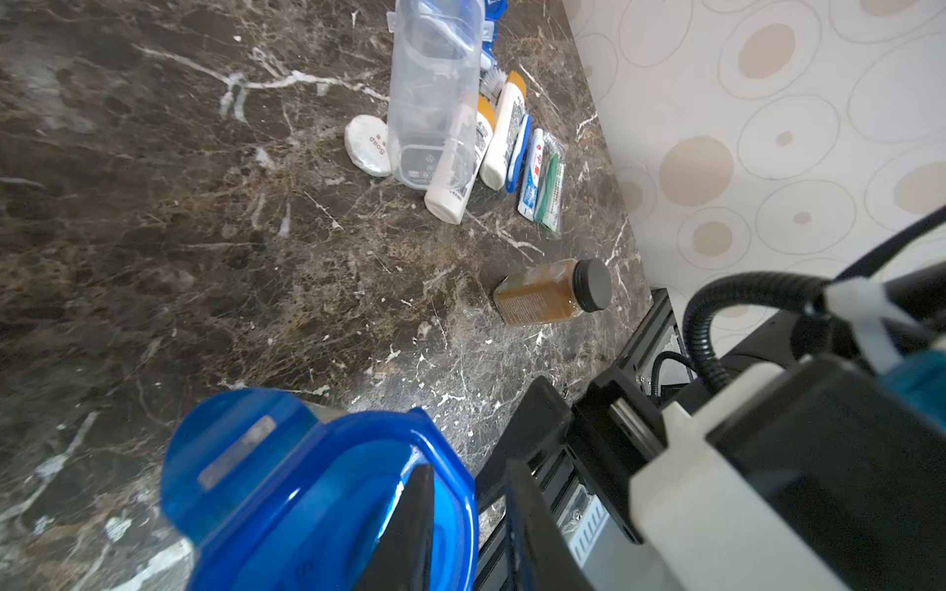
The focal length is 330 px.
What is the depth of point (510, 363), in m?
0.350
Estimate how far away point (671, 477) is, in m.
0.064
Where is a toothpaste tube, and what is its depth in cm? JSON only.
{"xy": [532, 173], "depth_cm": 39.5}
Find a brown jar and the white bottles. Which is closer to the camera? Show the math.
Brown jar: at (543, 298), depth ≈ 29.9 cm
White bottles: at (504, 130), depth ≈ 34.3 cm
Comparison: 29.9 < 34.3
Closer to the camera: brown jar
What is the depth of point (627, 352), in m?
0.513
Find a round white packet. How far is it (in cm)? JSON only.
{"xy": [368, 145], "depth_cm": 26.2}
